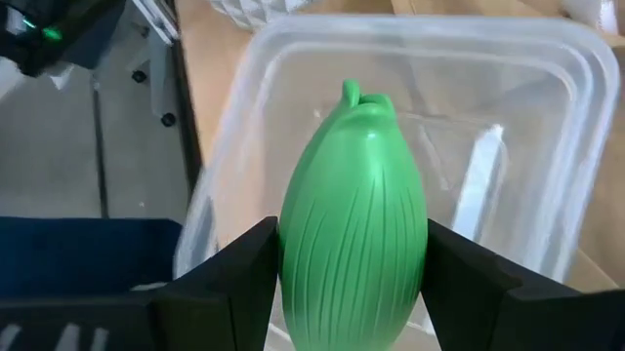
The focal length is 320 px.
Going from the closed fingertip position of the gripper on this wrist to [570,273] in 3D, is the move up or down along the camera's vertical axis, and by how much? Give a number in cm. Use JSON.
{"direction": "down", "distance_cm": 2.7}

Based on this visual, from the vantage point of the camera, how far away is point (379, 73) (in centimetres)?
17.7

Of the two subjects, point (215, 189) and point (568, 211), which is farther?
point (215, 189)

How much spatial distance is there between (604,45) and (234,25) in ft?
0.88

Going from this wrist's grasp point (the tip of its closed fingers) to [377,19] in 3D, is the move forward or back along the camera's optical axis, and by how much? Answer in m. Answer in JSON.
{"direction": "forward", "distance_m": 0.040}

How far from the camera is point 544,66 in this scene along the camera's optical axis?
0.382 ft

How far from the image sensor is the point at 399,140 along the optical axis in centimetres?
8.3

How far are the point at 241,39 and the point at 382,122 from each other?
0.24 metres

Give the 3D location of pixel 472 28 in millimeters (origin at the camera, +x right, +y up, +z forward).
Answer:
(62, 60, 127)

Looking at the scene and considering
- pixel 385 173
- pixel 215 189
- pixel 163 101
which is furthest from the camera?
pixel 163 101

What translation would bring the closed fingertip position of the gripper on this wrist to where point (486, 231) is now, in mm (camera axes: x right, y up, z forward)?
(80, -11, 62)

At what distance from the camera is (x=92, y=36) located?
0.42 meters

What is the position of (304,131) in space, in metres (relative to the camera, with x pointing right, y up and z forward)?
(-0.010, 0.030, 0.207)

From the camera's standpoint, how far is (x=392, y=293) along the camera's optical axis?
83 mm

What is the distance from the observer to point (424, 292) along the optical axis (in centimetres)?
9.3

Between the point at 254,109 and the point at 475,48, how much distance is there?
119 mm

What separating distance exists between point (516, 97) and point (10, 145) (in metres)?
3.39

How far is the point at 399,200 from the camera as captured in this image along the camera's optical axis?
0.263ft

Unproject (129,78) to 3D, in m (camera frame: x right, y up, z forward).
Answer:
(-1.114, 0.576, 1.843)

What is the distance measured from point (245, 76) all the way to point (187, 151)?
0.463ft

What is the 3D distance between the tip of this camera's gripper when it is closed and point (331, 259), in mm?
30

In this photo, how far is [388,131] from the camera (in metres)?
0.08

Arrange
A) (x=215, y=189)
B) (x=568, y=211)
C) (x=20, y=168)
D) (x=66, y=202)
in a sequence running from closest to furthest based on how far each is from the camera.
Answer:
(x=568, y=211), (x=215, y=189), (x=66, y=202), (x=20, y=168)

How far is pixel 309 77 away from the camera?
0.648 feet

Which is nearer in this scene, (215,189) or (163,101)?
(215,189)

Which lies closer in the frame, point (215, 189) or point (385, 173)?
point (385, 173)

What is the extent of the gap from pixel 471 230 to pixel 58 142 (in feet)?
8.91
